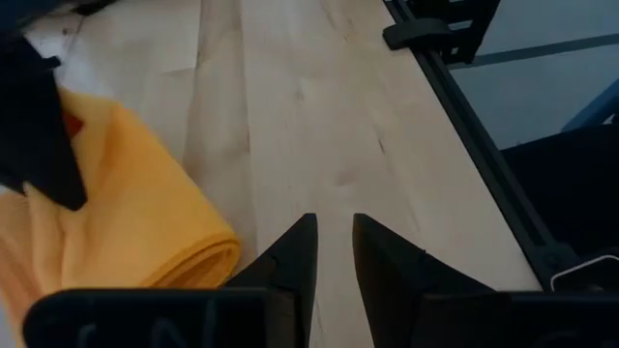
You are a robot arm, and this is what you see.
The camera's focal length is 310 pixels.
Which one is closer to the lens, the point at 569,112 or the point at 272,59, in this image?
point at 272,59

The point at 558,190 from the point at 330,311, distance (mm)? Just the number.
423

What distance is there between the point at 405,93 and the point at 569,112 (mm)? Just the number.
1356

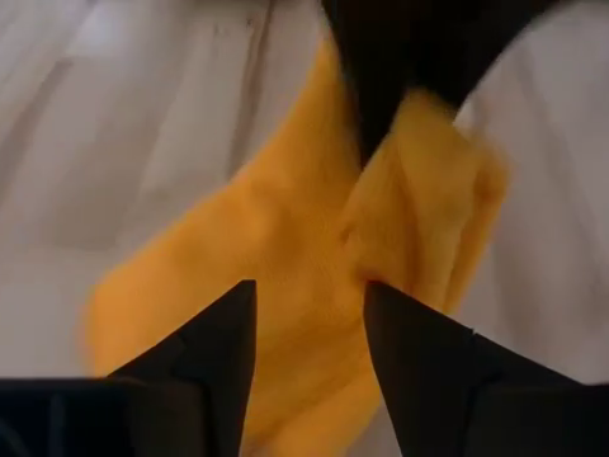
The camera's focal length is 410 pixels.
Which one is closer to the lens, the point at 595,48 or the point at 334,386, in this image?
point at 334,386

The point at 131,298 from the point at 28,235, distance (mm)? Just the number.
88

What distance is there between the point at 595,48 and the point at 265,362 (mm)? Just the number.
311

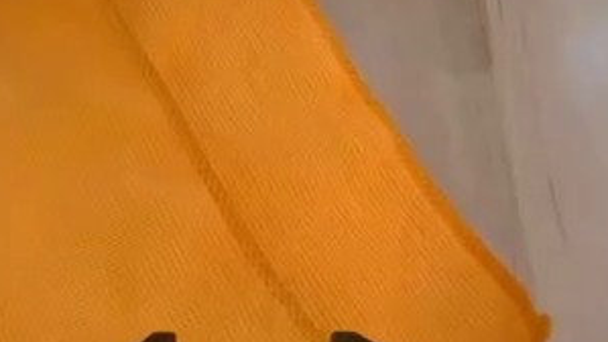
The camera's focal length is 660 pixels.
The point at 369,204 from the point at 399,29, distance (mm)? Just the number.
75

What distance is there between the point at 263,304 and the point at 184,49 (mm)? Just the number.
92

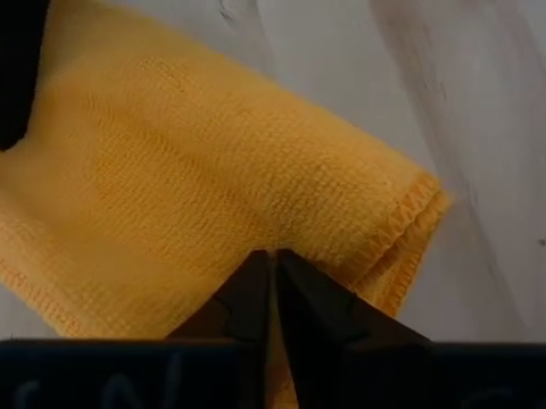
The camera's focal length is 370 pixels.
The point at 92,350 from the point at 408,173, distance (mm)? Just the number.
88

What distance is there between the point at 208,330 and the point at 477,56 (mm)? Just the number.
125

